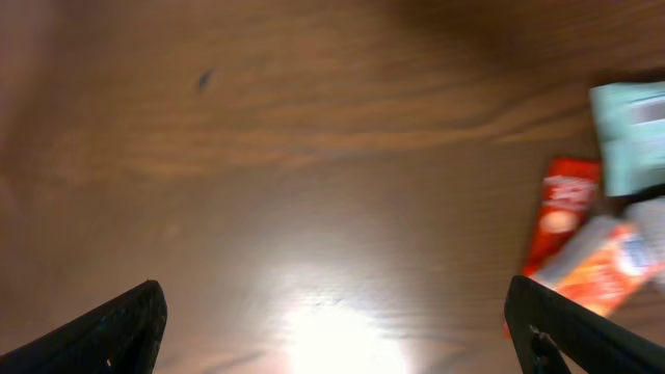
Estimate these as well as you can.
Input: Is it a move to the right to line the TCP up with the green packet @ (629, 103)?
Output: yes
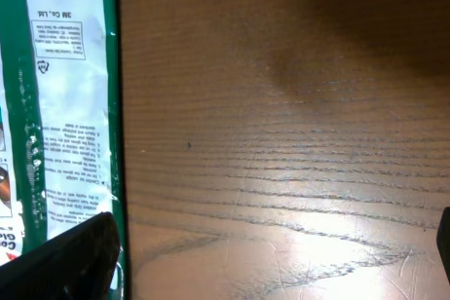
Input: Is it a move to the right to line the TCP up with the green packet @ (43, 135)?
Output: no
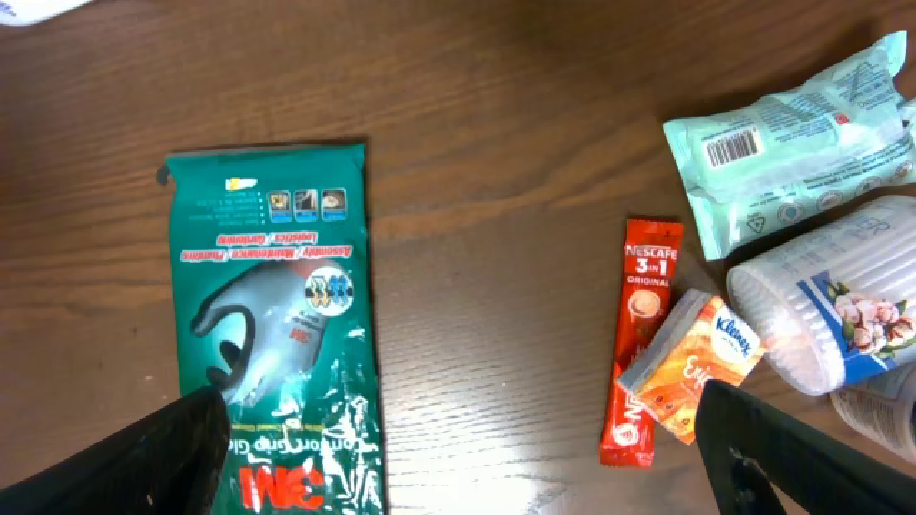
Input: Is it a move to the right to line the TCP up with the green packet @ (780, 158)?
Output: yes
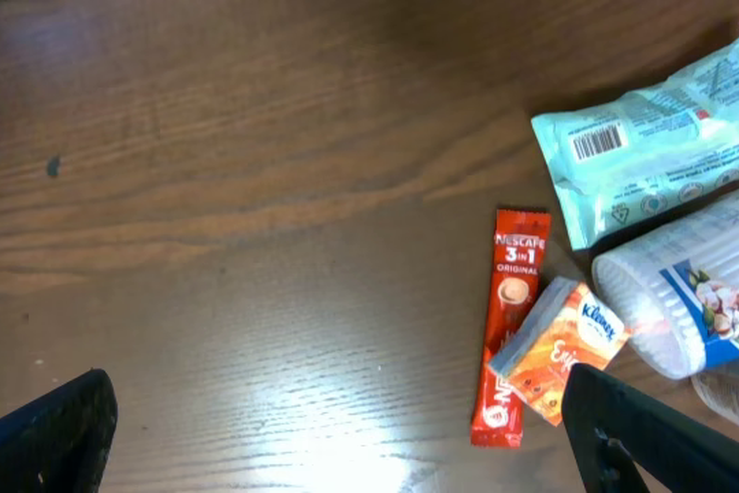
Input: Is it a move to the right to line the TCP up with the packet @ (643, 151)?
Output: yes
